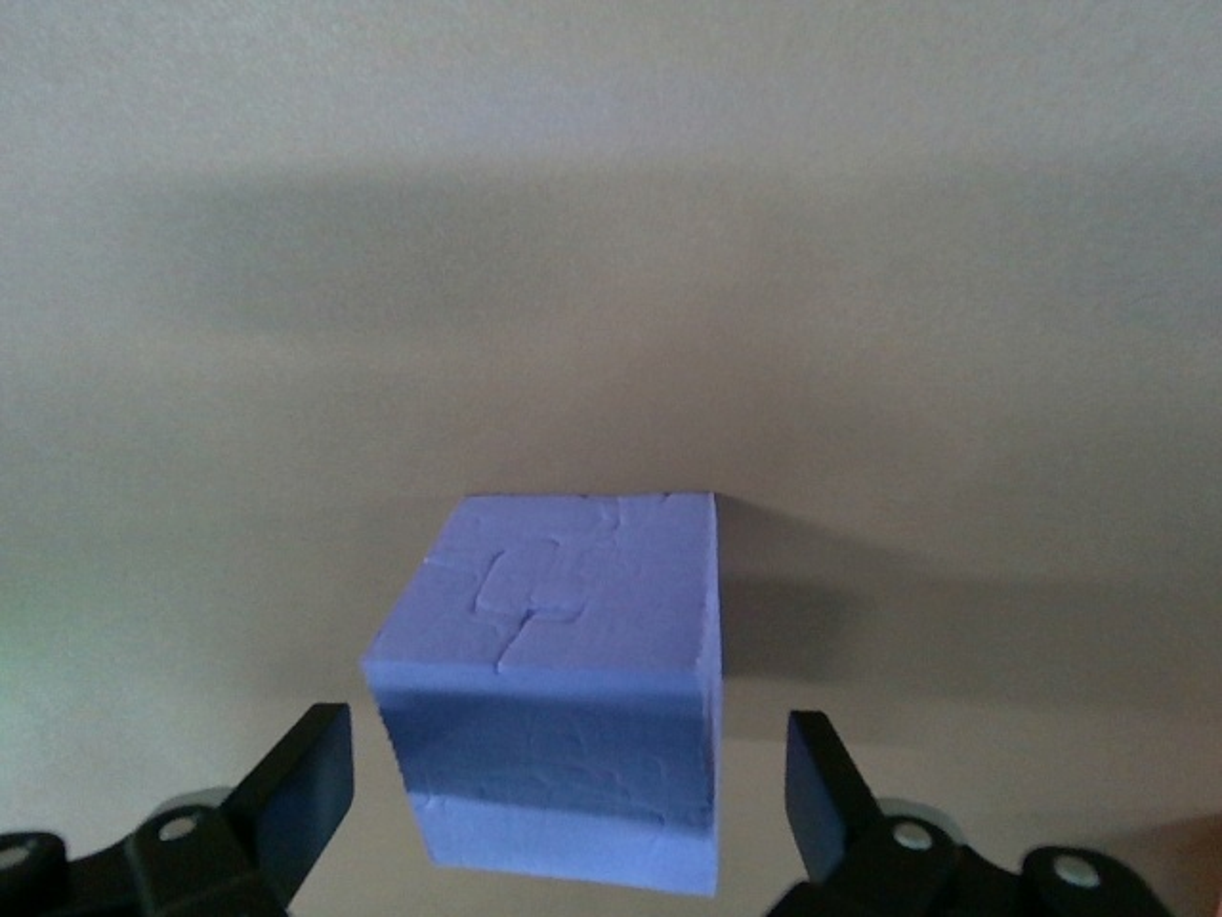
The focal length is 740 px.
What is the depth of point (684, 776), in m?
0.127
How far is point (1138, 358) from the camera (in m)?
0.140
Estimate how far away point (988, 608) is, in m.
0.172
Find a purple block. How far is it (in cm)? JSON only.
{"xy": [545, 660], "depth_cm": 12.3}
